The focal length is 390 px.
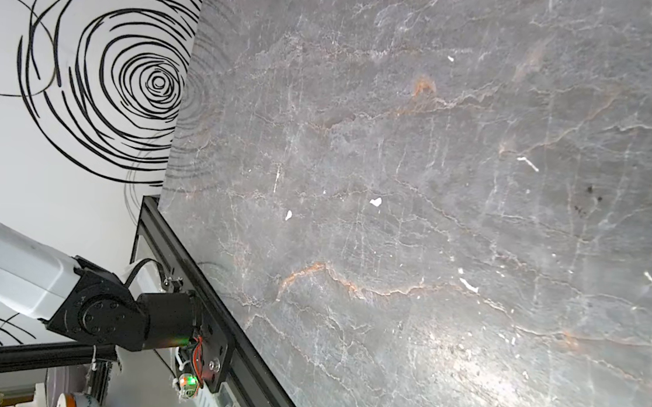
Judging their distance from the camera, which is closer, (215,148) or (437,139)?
(437,139)

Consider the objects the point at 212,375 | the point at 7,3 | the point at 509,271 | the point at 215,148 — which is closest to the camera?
the point at 509,271

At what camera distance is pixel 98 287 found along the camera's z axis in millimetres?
423

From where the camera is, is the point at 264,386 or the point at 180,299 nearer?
the point at 264,386

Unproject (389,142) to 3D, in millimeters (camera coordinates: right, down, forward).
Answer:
(49, -42, 297)

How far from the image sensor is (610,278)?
16.9 cm

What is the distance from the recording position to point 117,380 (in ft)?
2.491

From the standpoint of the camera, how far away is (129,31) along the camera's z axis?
667 millimetres

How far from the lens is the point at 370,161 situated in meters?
0.311

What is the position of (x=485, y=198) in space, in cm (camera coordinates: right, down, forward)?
(9.6, -0.3, 22.7)

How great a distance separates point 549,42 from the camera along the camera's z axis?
213 millimetres

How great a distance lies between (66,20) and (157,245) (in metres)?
0.317

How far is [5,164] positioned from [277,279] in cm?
49.9

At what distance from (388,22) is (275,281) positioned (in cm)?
23.7

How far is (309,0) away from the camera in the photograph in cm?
41.0

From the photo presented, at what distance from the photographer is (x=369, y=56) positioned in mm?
329

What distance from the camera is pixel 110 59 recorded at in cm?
66.4

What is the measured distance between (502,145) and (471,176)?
2.5cm

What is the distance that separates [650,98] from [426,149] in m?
0.127

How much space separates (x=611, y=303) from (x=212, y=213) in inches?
17.88

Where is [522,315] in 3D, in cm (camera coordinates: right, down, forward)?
(10.8, 5.7, 19.9)

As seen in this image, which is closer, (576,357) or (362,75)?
(576,357)

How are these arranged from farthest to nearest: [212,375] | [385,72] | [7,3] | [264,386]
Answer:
[7,3] → [212,375] → [264,386] → [385,72]
